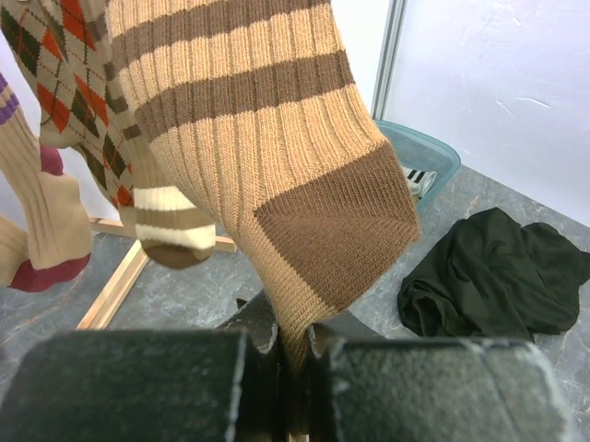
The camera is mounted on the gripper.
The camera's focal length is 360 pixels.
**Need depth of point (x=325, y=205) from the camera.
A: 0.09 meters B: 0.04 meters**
A

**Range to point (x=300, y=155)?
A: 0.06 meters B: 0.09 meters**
B

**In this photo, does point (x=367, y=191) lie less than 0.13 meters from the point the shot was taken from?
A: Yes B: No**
A

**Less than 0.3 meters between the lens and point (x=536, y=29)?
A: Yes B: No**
B

